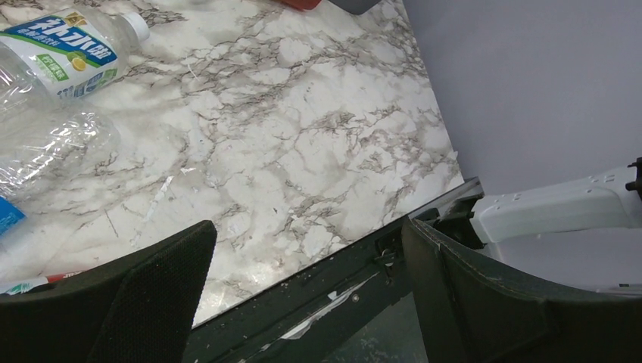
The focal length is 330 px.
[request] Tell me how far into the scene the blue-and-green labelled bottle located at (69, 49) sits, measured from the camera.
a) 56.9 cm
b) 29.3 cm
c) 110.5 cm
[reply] b) 29.3 cm
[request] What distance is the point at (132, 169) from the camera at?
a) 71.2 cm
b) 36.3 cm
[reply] b) 36.3 cm
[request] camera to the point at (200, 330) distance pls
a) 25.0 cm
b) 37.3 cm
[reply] b) 37.3 cm
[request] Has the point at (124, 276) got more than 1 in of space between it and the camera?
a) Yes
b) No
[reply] a) Yes
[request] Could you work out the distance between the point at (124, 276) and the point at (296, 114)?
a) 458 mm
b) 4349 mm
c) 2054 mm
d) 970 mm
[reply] a) 458 mm
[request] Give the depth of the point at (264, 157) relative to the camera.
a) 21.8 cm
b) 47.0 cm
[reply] b) 47.0 cm
